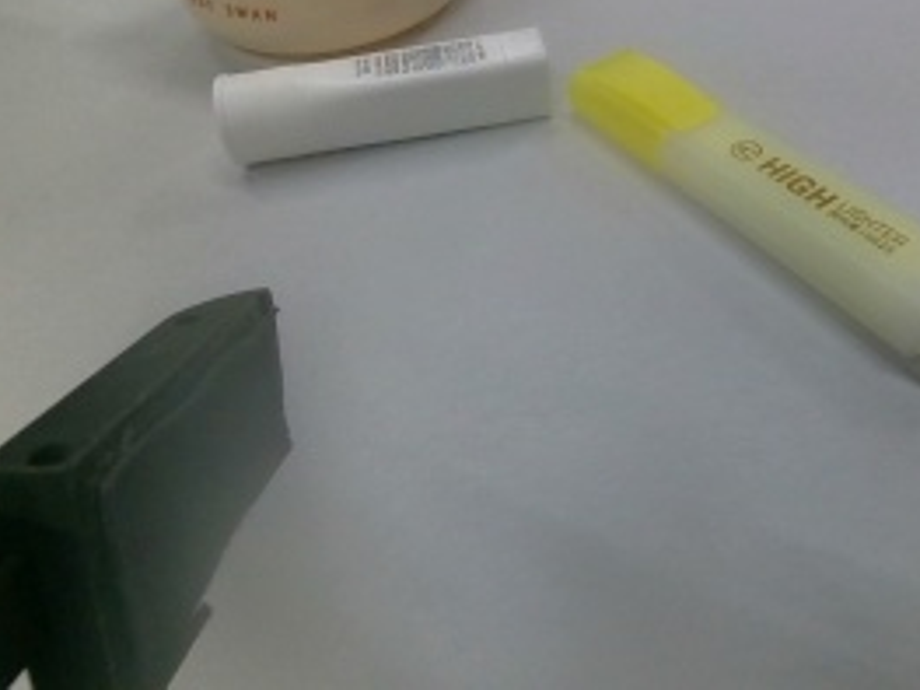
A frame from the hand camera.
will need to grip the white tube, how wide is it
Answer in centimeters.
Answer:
2.3
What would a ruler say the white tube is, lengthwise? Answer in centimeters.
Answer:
8.6
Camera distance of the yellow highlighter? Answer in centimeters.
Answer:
16.3
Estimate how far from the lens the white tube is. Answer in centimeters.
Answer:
19.7
